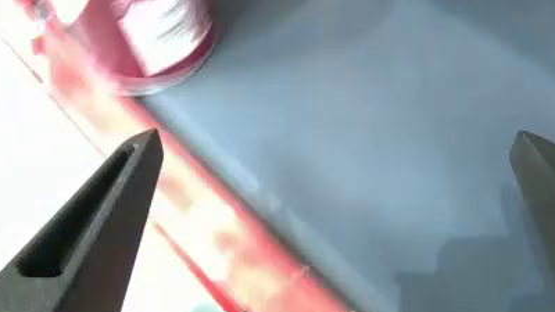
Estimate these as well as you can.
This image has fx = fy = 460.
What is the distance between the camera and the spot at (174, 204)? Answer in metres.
Looks like 0.197 metres.
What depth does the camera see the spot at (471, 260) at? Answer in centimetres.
16.7 centimetres or so.
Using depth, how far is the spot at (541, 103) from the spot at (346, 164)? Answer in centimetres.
Best guess: 9.4 centimetres.
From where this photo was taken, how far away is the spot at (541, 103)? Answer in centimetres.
Roughly 19.9 centimetres from the viewpoint.
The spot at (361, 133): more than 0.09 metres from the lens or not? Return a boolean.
True
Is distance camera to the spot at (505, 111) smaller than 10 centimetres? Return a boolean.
False
